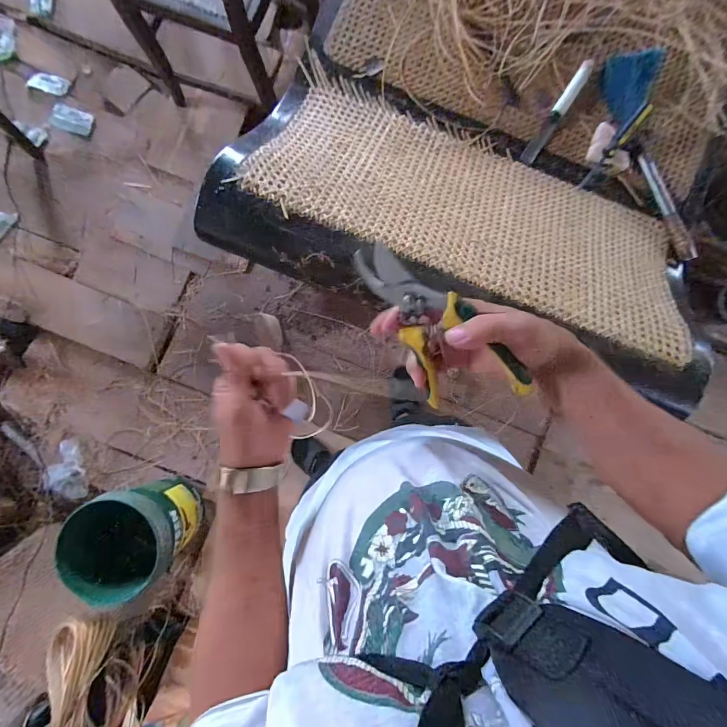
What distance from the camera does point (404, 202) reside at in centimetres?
55.1

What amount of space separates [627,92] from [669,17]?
16.6 centimetres

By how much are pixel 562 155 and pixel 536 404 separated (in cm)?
52.5

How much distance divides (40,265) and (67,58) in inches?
32.04

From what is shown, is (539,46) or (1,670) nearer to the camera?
(539,46)

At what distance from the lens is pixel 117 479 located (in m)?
1.321

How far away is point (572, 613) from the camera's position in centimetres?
18.0

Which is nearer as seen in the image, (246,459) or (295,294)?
(246,459)

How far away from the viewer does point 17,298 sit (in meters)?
1.246

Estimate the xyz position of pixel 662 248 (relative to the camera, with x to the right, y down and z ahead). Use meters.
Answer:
(0.521, -0.200, 0.638)

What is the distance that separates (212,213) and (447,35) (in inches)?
19.70

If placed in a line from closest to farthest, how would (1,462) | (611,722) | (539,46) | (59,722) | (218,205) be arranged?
(611,722) < (218,205) < (539,46) < (59,722) < (1,462)

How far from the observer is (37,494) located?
1.327m

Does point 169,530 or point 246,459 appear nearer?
point 246,459

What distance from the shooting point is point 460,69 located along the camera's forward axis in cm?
62.7

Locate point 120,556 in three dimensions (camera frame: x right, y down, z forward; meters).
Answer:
(-0.741, 0.589, 1.120)

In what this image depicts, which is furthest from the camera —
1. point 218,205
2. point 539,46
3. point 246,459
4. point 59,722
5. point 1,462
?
point 1,462

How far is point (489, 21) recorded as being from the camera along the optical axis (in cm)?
62.0

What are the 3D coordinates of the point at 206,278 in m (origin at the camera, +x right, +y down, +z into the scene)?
(-0.581, -0.314, 1.357)

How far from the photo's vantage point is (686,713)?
0.448 ft

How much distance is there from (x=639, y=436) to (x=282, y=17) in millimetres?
1834

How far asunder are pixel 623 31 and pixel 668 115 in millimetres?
165

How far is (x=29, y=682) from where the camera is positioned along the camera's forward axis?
97.6cm
